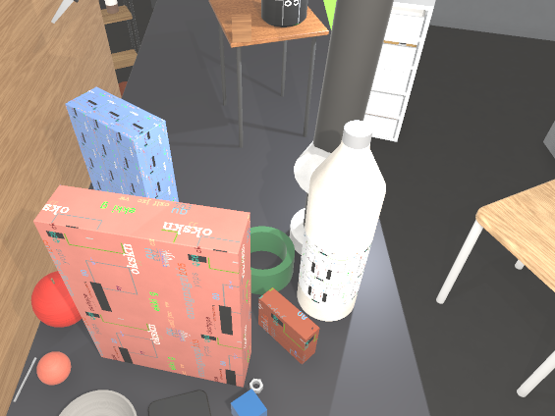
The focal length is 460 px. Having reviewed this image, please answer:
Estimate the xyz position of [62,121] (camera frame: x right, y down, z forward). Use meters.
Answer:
(-0.713, -0.288, 1.489)

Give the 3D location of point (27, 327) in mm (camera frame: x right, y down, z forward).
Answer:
(-700, 334, 1237)

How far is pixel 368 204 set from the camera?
0.527 metres

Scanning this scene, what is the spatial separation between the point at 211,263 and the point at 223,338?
0.457 ft

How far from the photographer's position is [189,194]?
869 millimetres

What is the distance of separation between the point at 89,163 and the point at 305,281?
423 mm

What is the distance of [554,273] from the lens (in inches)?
51.02

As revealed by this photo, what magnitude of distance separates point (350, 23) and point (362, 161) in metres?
0.148

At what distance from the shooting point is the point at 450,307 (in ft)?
5.742

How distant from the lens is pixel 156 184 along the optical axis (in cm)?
72.9

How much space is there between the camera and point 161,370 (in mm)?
622

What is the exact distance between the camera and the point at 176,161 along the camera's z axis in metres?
0.937

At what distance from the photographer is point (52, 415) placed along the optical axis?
57.0 cm

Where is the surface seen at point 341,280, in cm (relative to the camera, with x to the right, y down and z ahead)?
(8.3, 9.5, 61.7)

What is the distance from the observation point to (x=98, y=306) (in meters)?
0.528
